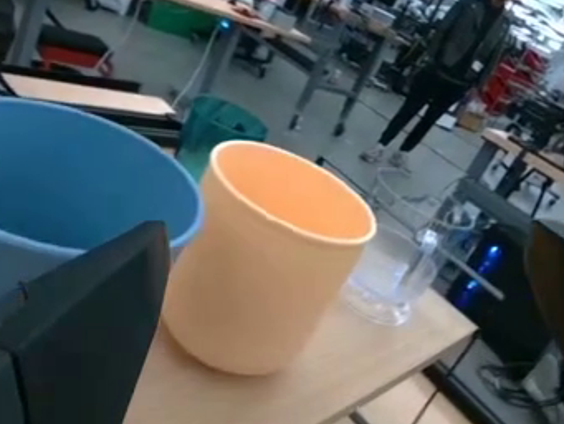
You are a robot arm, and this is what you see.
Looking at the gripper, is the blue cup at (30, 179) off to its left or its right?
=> left
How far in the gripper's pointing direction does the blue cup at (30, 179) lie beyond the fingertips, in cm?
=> 6.9 centimeters
